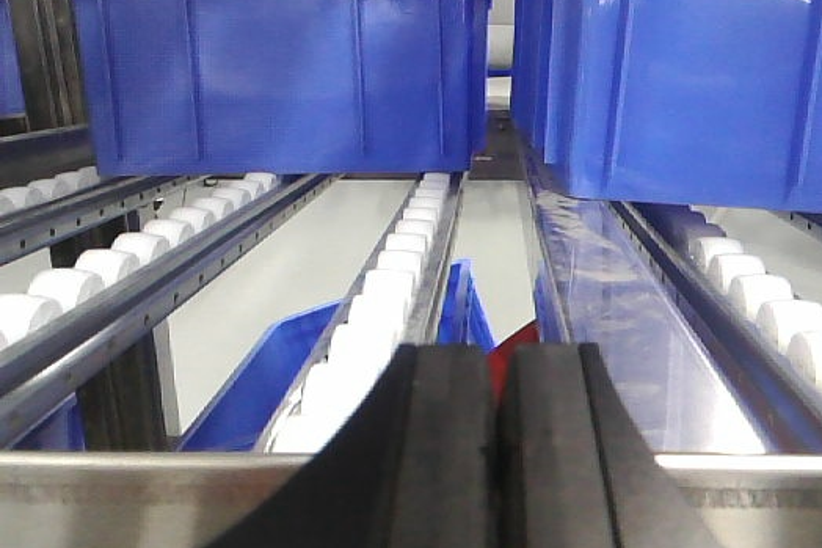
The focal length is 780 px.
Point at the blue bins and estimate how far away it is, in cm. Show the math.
Position in the image: (283, 65)
Endpoints: (84, 70), (484, 66)
Apparent size = sqrt((484 - 84)^2 + (70 - 66)^2) = 400 px
Actual size ≈ 32.0 cm
Depth = focal length * actual size / apparent size = 780 * 32.0 / 400 = 62.4 cm
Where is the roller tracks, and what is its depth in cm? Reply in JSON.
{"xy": [783, 313], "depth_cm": 31.8}
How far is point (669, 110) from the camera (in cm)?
42.2
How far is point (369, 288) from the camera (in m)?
0.348
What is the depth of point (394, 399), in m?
0.090
